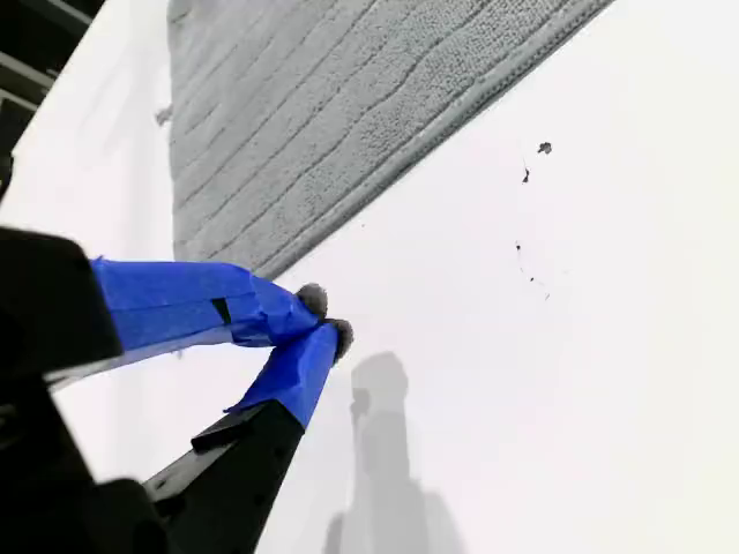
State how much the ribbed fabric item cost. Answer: The photo can't show what it cost.
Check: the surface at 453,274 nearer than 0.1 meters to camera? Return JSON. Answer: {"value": false}
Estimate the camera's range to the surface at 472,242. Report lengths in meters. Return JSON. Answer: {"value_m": 0.152}
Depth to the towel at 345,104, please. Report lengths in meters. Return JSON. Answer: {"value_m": 0.217}
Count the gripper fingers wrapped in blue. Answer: Two fingers.
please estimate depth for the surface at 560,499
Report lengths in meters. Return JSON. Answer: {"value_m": 0.116}
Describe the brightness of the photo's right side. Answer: It is very bright and close to overexposed.
